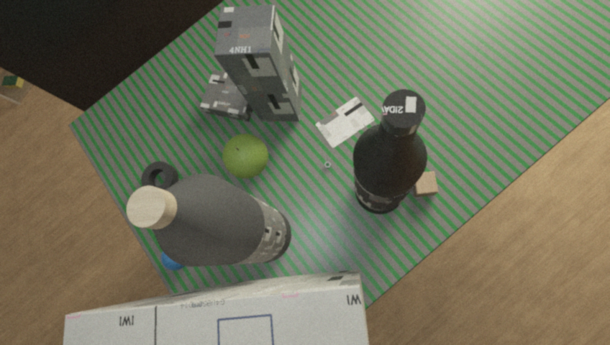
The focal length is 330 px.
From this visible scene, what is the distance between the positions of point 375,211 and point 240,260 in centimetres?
22.1

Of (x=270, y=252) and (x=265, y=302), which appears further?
(x=270, y=252)

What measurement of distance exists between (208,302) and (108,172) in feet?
1.632

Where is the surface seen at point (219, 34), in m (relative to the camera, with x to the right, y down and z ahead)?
(-0.104, -0.167, 0.397)

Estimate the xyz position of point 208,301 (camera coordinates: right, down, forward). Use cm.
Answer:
(-6.5, 8.7, 22.0)

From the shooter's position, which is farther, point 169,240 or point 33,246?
point 33,246

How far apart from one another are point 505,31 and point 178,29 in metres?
0.698

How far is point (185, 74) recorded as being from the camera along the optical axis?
2.083ft

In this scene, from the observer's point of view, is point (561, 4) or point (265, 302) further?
point (561, 4)

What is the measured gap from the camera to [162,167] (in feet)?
1.873

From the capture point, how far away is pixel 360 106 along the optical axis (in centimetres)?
56.0

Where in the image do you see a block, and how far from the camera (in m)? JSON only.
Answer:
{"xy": [426, 185], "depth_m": 0.484}

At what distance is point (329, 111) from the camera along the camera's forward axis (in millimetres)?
567

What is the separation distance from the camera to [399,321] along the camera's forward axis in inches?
49.57

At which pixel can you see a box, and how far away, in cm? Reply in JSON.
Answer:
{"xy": [225, 98], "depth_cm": 57.2}

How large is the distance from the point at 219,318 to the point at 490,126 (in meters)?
0.492

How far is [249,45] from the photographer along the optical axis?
1.266ft

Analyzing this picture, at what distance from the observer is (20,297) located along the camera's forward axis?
60.55 inches

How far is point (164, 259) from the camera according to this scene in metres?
0.505
